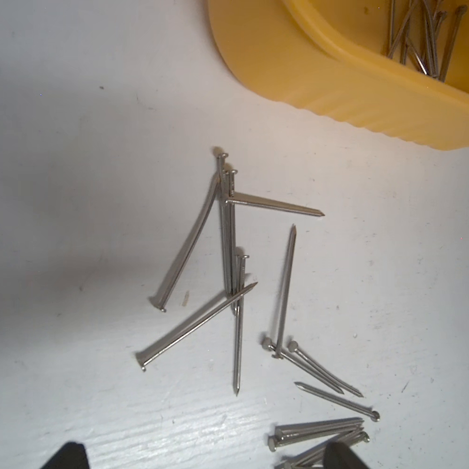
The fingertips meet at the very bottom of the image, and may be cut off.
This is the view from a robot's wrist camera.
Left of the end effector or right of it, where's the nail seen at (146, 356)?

Left

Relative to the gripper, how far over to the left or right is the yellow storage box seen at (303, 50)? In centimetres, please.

3.7 centimetres right

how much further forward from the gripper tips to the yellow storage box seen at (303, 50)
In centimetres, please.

8.8 centimetres

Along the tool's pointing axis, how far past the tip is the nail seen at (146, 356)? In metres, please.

0.062 metres

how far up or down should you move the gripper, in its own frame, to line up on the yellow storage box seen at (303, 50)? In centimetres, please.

10.7 centimetres up

